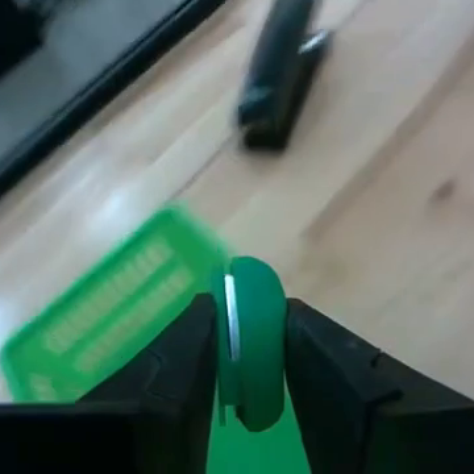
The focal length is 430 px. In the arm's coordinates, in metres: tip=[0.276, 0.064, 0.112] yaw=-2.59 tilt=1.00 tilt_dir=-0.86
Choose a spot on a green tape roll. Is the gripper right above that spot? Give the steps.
Green tape roll: at (249, 345)
Where the gripper would land: (249, 314)
Offset right in the picture ≈ 0.002 m
Offset up in the picture ≈ -0.014 m
Picture right, in the arm's axes = (cos(yaw), sin(yaw)) = (cos(-2.59), sin(-2.59)) = (-0.852, -0.524)
Picture up, in the arm's axes = (-sin(yaw), cos(yaw)) = (0.524, -0.852)
Move = offset right · picture right + offset up · picture up = 0.002 · (-0.852, -0.524) + (-0.014) · (0.524, -0.852) = (-0.009, 0.011) m
New position = tip + move = (0.276, 0.064) + (-0.009, 0.011) = (0.267, 0.075) m
Length of the move = √((-0.009)² + 0.011²) = 0.014 m
Lined up (within 0.02 m)? 0.014 < 0.02, so yes
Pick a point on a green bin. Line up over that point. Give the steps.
Green bin: at (115, 316)
Where the gripper would land: (249, 314)
Offset right in the picture ≈ -0.095 m
Offset up in the picture ≈ 0.061 m
Picture right, in the arm's axes = (cos(yaw), sin(yaw)) = (cos(-2.59), sin(-2.59)) = (-0.852, -0.524)
Picture up, in the arm's axes = (-sin(yaw), cos(yaw)) = (0.524, -0.852)
Move = offset right · picture right + offset up · picture up = -0.095 · (-0.852, -0.524) + 0.061 · (0.524, -0.852) = (0.113, -0.002) m
New position = tip + move = (0.276, 0.064) + (0.113, -0.002) = (0.389, 0.062) m
Length of the move = √(0.113² + (-0.002)²) = 0.113 m
Already lined up (within 0.02 m)? 0.113 ≥ 0.02, so no
